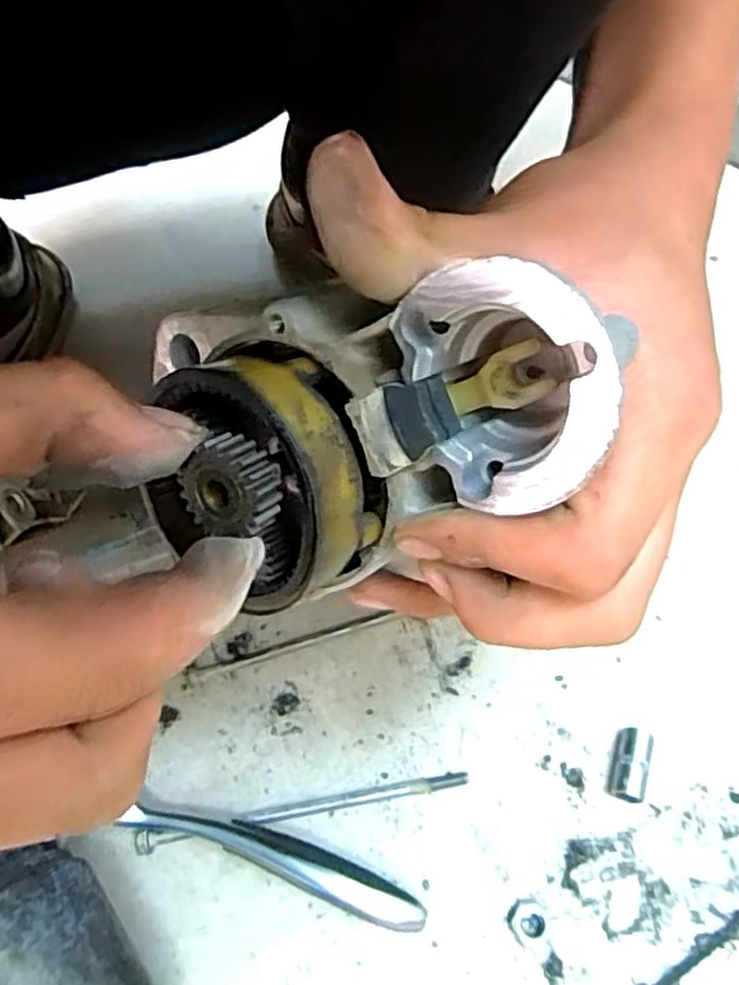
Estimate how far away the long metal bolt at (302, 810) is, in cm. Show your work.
Endpoints: (134, 844), (468, 777)
True span ≈ 12.9 cm
Span in pixels = √((468 − 134)² + (844 − 777)²) = 341 px
Focal length ≈ 740 px
Depth = focal length × true span ÷ span in pixels = 740 × 12.9 ÷ 341 = 28.0 cm
